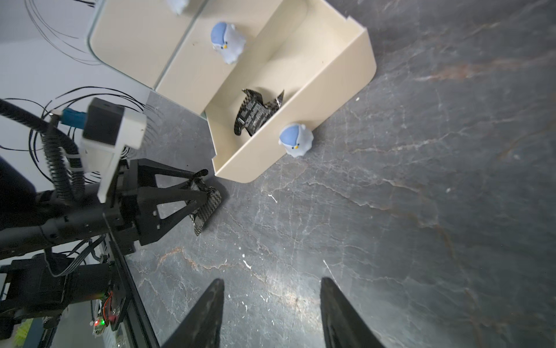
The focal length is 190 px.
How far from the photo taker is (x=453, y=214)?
0.123 m

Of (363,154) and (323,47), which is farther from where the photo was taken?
(323,47)

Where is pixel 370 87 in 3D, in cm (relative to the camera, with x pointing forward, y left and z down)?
(17.5, -8.9, -7.2)

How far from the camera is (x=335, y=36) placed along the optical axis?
0.650 ft

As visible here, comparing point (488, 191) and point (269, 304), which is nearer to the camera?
point (488, 191)

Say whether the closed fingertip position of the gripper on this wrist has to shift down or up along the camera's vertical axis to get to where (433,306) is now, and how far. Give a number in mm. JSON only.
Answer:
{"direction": "down", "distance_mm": 26}

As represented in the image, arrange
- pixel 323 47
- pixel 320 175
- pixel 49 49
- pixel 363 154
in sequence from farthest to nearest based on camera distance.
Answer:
pixel 49 49
pixel 323 47
pixel 320 175
pixel 363 154

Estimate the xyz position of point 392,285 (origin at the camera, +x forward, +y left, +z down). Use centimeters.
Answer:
(13.4, -8.3, 7.2)

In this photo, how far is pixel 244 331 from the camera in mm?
198

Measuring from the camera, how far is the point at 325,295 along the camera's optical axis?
3.39 inches

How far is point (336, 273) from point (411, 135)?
0.381ft

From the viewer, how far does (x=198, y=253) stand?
0.888 feet

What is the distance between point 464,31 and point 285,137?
0.484 ft

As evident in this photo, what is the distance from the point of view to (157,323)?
11.52 inches

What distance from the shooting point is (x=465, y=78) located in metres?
0.135

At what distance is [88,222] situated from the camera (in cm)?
20.4

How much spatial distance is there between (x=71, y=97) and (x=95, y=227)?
538 millimetres

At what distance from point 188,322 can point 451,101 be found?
195 millimetres

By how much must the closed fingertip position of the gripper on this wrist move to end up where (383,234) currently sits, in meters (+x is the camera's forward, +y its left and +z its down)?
(0.048, -0.082, -0.008)

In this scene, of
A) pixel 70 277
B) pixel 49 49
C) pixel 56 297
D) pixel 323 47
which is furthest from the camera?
pixel 49 49

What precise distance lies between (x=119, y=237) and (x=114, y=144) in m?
0.091

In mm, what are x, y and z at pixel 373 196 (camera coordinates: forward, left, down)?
(153, -80, 17)

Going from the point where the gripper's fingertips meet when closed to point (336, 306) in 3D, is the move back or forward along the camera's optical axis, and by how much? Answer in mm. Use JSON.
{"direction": "back", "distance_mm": 22}

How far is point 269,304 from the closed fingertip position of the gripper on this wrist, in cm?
11.4

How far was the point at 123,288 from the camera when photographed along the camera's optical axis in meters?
0.366
